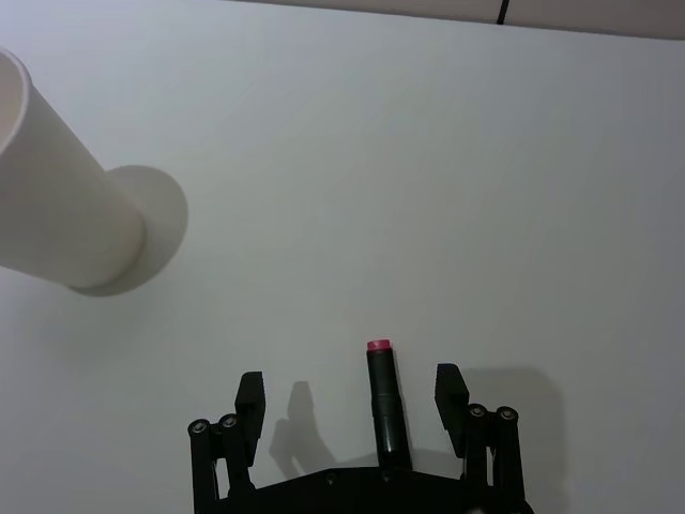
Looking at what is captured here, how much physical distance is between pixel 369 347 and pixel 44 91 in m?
0.334

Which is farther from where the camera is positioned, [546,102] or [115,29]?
[115,29]

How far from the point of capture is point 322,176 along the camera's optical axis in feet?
0.949

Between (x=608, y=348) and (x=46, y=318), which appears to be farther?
(x=46, y=318)

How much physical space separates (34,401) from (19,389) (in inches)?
0.52

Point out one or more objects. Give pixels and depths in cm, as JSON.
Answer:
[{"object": "table", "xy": [428, 161], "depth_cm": 28.8}]

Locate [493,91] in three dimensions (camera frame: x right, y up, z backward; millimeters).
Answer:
(112, 121, -306)

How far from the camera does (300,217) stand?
0.278 m

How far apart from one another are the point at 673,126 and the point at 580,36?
97 millimetres

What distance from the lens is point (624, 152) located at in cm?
27.9

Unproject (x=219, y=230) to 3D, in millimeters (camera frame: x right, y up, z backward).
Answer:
(-79, 18, -278)

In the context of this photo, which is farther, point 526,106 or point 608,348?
point 526,106

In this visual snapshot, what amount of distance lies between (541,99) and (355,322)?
0.209 metres

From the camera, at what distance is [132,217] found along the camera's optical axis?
0.843ft

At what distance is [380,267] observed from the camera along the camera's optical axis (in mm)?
262

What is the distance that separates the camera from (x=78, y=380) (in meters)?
0.248

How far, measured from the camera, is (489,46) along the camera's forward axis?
12.68 inches

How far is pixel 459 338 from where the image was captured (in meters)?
0.243
